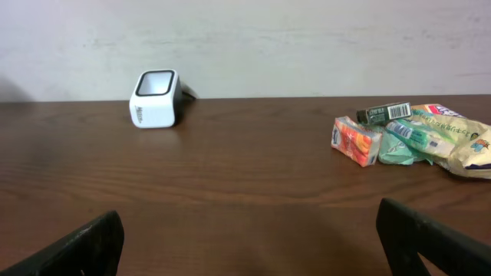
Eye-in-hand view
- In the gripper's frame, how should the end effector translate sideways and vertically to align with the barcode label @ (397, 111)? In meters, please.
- Move the gripper 0.230 meters to the right and 0.048 meters down.
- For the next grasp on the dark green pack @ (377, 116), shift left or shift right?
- Pretty sure it's right.
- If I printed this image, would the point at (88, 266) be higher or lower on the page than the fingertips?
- The point at (88, 266) is lower in the image.
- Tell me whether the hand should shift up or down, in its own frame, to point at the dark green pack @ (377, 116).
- Shift down.
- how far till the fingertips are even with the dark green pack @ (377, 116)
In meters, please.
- Approx. 0.287 meters.
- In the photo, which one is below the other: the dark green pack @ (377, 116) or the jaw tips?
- The jaw tips appear below the dark green pack @ (377, 116) in the photo.
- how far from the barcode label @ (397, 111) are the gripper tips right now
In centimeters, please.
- About 36.7 centimeters straight-line.
